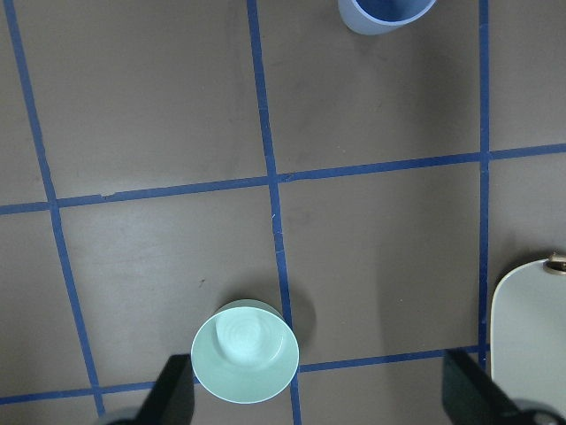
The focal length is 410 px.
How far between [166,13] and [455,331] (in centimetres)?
48.7

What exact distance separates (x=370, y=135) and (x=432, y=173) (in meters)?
0.084

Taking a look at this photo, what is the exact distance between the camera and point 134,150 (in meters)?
0.443

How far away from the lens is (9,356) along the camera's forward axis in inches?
19.43

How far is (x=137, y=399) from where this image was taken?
20.14 inches

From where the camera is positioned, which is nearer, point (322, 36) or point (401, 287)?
point (322, 36)

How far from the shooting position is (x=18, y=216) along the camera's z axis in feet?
1.496

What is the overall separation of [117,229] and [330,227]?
242mm

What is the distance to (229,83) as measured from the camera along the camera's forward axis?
43.0cm

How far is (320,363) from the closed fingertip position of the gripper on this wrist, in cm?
37.2

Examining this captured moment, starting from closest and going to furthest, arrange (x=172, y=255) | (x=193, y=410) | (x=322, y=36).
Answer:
(x=193, y=410) < (x=322, y=36) < (x=172, y=255)

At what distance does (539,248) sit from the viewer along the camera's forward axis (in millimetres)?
480

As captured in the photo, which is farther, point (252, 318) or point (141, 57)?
point (252, 318)

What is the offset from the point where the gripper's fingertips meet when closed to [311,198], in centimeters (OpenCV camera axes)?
(1.5, -7.2, 30.0)

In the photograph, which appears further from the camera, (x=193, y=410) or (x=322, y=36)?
(x=322, y=36)

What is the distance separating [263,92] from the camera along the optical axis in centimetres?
43.3

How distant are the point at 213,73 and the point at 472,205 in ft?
1.057

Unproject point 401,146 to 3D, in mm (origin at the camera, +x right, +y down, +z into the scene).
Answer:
(125, -69, 449)

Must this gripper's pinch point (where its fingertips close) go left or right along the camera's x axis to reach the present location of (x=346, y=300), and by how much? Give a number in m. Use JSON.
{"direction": "right", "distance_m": 0.058}

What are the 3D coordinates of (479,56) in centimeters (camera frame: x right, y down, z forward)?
(20.2, -16.2, 43.0)

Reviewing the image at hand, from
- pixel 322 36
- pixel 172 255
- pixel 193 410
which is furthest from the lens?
pixel 172 255

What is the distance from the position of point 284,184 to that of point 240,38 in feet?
0.519

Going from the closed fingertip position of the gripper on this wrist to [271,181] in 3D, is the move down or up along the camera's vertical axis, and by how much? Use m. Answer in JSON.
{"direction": "up", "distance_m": 0.091}

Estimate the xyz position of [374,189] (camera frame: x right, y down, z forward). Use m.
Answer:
(0.097, -0.023, 0.459)

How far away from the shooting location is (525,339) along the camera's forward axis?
500 mm

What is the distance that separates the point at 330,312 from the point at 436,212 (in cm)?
17.1

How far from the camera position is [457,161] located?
1.491 feet
